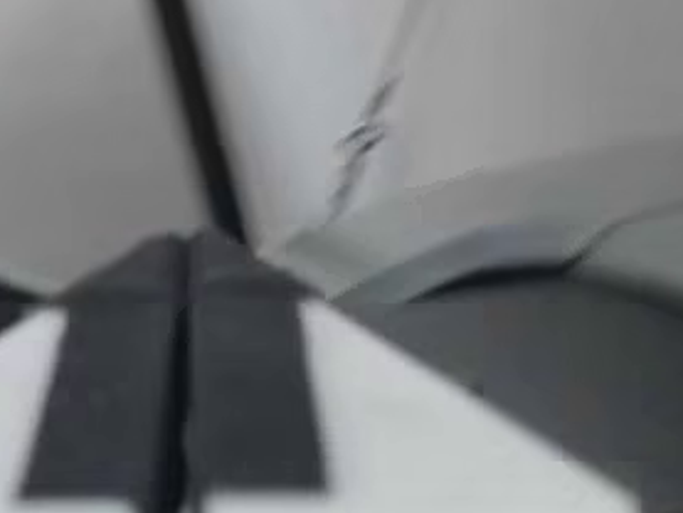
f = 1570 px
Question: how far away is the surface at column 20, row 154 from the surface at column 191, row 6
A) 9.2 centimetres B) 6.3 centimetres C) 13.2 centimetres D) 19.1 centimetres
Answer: C) 13.2 centimetres

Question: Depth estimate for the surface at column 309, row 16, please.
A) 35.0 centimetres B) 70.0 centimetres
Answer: B) 70.0 centimetres

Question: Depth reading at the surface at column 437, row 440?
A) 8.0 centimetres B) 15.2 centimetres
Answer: A) 8.0 centimetres

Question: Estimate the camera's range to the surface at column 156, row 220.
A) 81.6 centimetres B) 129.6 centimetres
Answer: A) 81.6 centimetres

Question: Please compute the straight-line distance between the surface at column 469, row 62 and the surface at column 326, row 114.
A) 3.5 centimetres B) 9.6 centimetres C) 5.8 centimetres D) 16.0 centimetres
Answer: B) 9.6 centimetres

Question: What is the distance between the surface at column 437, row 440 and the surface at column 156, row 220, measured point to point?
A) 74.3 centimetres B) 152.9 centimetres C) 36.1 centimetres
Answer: A) 74.3 centimetres

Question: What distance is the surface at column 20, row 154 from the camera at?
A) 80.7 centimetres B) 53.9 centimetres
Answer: A) 80.7 centimetres

